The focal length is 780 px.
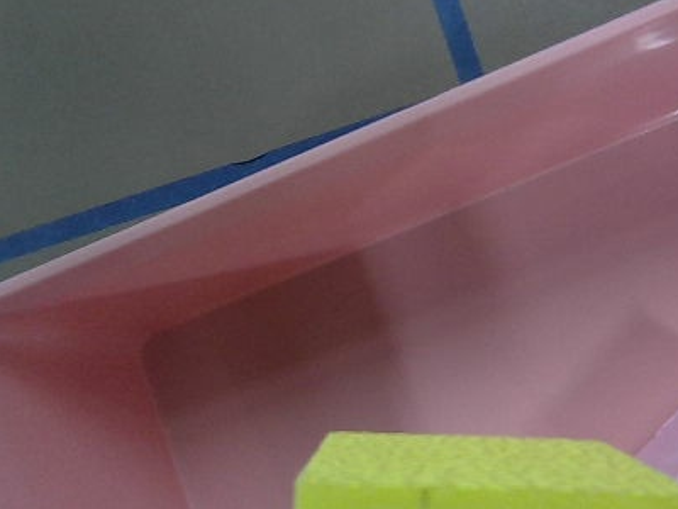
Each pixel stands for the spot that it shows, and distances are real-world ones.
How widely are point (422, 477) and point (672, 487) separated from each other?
0.03 m

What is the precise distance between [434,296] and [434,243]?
0.02 meters

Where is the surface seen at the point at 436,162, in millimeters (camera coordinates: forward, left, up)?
(240, -30, 29)

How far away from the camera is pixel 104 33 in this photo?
1.134 feet

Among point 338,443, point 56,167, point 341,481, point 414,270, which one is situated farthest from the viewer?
point 56,167

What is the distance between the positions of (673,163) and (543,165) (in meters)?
0.05

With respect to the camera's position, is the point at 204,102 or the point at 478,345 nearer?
the point at 478,345

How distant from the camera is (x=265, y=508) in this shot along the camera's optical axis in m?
0.30

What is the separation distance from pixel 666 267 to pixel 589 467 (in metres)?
0.19

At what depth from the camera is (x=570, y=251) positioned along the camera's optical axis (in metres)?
0.29

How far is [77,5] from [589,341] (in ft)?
0.84

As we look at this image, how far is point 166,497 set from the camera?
302 mm

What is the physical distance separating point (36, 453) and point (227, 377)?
8.2cm

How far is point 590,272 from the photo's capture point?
0.28 metres

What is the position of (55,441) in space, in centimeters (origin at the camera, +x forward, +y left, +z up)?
(26.0, 9.1, -6.1)

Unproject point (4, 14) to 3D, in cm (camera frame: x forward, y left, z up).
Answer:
(35.8, 14.6, 10.5)

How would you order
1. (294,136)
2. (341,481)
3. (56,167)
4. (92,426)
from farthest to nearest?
(56,167) → (294,136) → (92,426) → (341,481)

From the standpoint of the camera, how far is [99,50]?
13.59 inches

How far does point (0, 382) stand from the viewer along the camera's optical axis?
24.9cm

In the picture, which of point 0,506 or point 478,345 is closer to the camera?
point 0,506

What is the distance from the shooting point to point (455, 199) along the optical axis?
0.29 metres

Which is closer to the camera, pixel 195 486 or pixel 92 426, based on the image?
pixel 92 426

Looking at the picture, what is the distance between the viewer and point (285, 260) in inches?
11.30
